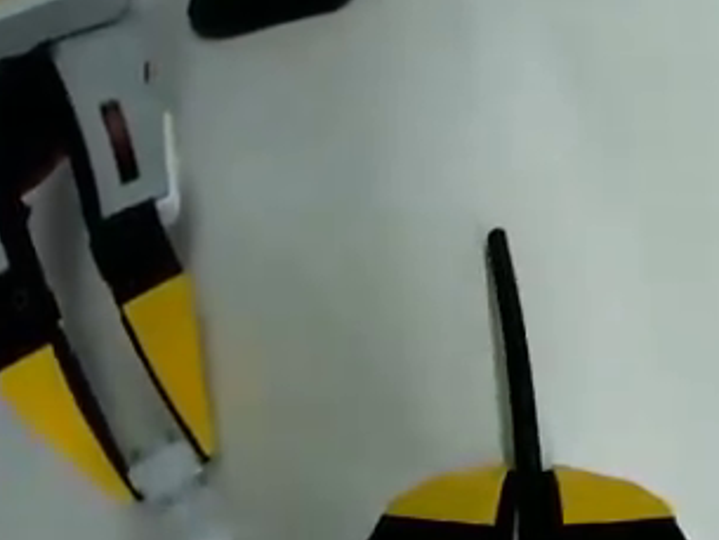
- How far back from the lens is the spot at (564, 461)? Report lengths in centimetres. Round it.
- Around 11 cm
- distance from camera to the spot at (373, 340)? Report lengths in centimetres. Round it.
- Around 14 cm
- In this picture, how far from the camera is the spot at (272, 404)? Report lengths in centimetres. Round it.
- Around 14 cm
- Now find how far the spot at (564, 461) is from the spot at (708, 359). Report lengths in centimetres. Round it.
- Around 5 cm
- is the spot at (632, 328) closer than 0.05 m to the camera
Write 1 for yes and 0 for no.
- 0
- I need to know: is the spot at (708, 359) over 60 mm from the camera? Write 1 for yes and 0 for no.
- 1
